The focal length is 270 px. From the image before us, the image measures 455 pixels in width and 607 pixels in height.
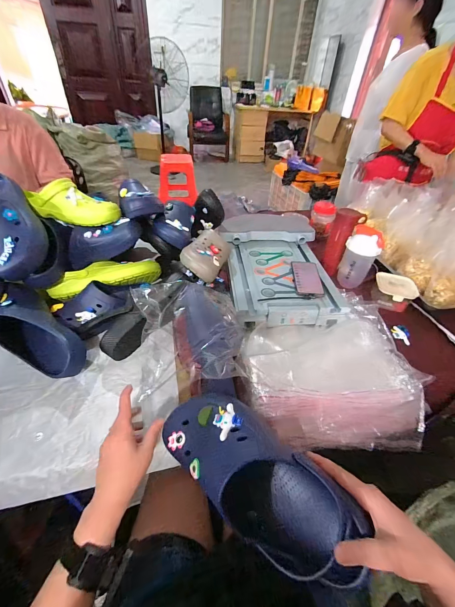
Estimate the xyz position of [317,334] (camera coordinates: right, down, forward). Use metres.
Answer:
(0.244, 0.085, 0.724)

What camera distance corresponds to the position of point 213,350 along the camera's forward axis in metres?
0.521

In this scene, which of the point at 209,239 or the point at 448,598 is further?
the point at 209,239

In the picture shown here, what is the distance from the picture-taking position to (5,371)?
0.576 m

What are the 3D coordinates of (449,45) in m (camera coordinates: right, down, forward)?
(0.937, -1.090, 1.130)

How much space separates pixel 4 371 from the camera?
57.6cm

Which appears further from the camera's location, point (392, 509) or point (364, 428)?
point (364, 428)

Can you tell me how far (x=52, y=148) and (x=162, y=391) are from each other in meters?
1.174

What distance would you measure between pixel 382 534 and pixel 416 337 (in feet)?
2.306

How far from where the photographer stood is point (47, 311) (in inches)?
25.10

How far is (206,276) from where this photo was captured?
686 mm

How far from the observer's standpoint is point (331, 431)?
500 mm

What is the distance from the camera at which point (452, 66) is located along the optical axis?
3.710ft

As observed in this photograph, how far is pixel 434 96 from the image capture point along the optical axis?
1.218 metres

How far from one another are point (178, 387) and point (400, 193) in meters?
1.213

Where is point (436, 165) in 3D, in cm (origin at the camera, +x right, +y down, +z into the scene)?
(96.1, -63.7, 123.3)

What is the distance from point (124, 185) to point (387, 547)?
0.914 meters

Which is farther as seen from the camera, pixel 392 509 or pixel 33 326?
pixel 33 326

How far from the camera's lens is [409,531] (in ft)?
0.979

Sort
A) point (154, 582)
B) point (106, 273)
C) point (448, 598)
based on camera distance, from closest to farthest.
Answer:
point (448, 598)
point (154, 582)
point (106, 273)

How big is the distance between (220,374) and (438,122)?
165.3cm

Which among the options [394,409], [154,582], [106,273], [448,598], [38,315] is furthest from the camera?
[106,273]

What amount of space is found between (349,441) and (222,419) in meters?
0.277
